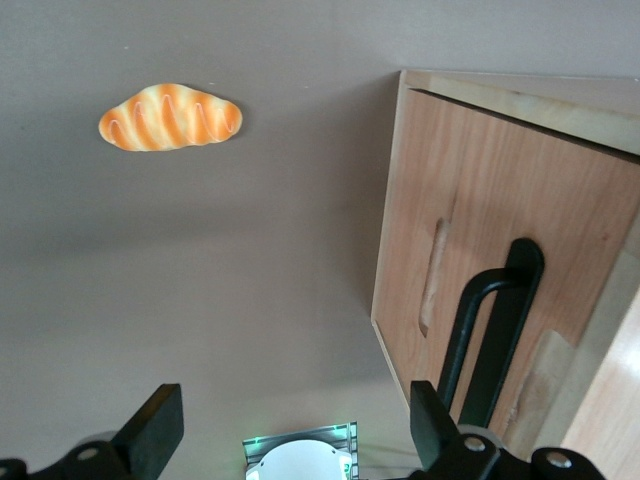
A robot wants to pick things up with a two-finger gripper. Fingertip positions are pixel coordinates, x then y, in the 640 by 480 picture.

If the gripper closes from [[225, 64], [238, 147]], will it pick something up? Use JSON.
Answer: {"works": false, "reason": "slips"}

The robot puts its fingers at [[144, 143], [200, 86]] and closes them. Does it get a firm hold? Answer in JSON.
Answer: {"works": false, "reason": "finger_hits_object"}

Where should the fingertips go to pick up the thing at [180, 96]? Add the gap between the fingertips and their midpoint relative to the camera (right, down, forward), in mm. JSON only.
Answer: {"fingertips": [[160, 71], [183, 155]], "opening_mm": 83, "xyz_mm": [-154, -133, 395]}

